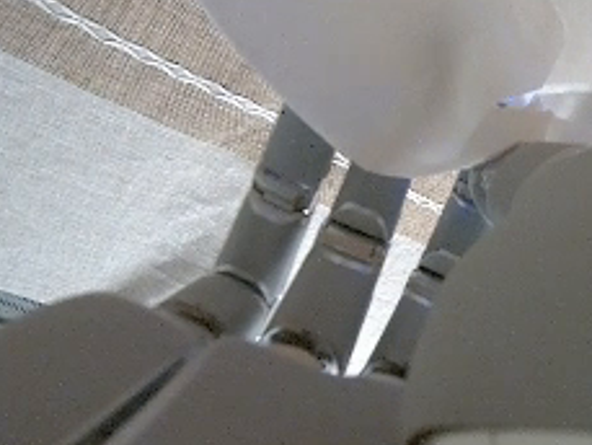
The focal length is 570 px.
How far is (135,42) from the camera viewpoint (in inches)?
17.98

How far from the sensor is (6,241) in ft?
1.847

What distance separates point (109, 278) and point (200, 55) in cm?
23.0

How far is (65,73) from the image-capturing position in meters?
0.471

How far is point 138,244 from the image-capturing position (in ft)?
1.887

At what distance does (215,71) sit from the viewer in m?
0.473

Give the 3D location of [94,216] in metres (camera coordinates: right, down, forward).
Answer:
(-0.155, -0.004, 0.553)

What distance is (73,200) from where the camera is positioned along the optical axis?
541 millimetres

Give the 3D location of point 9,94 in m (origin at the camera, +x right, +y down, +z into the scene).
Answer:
(-0.185, -0.081, 0.480)

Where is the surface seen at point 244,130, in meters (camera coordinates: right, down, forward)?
(-0.035, -0.069, 0.507)

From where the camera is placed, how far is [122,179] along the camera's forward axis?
0.531 meters

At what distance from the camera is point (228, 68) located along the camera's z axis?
472mm

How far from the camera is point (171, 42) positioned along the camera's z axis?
45.8cm
